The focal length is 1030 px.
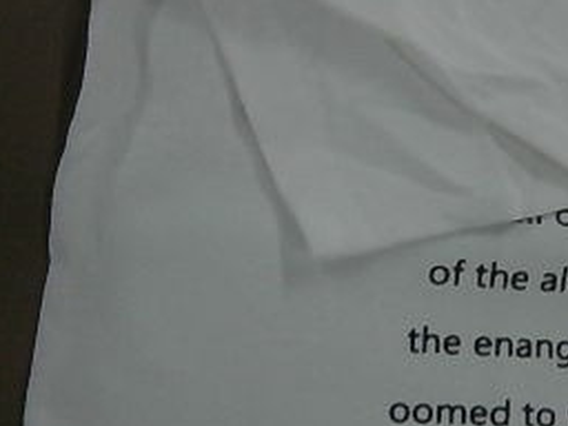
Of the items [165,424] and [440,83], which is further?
[440,83]

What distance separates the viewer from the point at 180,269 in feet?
1.03

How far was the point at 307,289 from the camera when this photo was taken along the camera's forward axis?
320 mm

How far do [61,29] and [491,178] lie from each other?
0.463 ft

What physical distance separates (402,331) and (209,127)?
3.44 inches

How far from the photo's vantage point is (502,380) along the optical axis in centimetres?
32.7

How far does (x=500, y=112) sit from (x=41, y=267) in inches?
5.96

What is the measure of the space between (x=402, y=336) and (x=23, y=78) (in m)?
0.14

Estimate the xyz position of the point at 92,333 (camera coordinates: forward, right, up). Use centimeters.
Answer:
(31.0, -5.5, -3.5)

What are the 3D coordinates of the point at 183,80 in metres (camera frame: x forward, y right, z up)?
(0.322, -0.031, 0.040)

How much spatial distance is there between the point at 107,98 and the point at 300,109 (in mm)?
58

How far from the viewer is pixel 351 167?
326mm

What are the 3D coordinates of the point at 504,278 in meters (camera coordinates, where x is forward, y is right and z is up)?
(0.330, 0.072, -0.021)

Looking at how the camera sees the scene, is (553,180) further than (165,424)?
Yes

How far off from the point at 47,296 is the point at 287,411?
0.08 metres

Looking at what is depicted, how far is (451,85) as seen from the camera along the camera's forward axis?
33.3 cm

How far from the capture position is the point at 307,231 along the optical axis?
1.055 feet

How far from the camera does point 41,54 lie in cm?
31.9

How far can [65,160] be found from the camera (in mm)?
316

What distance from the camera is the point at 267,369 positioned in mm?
315
